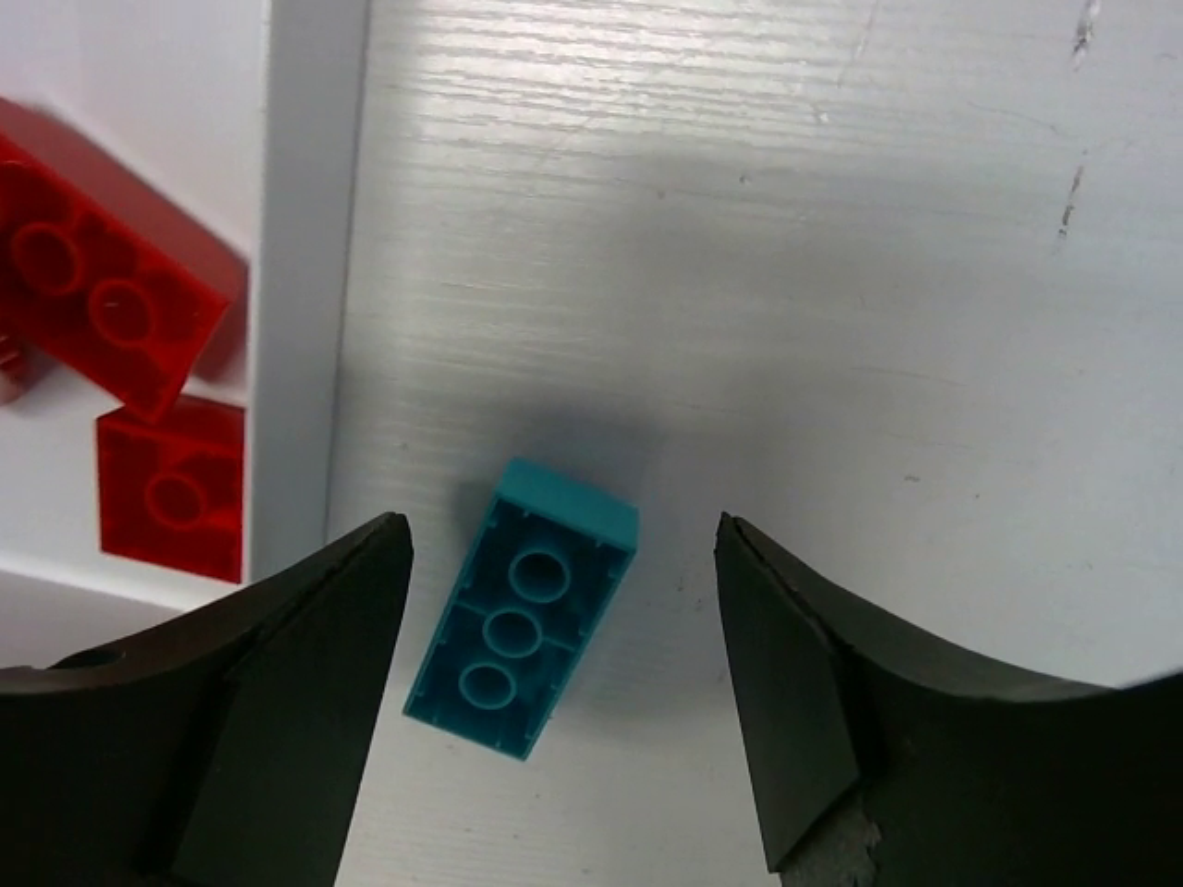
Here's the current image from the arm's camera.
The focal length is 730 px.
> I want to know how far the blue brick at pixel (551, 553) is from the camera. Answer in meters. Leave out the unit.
0.150
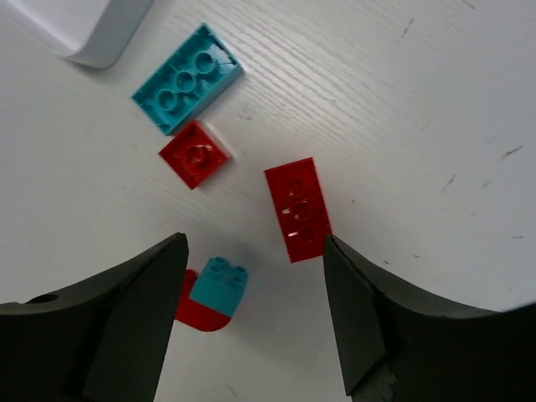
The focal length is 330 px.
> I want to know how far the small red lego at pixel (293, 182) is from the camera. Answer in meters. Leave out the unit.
0.207
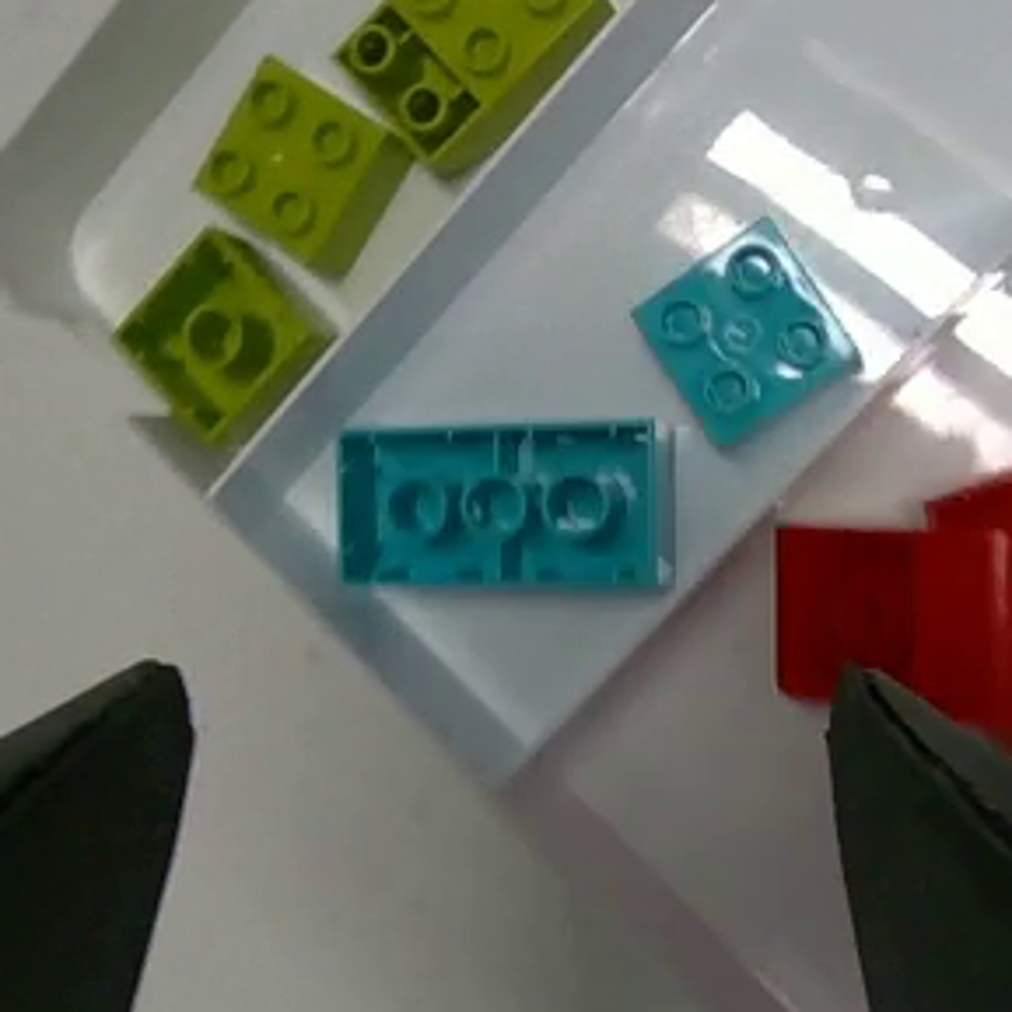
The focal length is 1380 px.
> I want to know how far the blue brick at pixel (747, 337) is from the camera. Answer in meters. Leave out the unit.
0.256
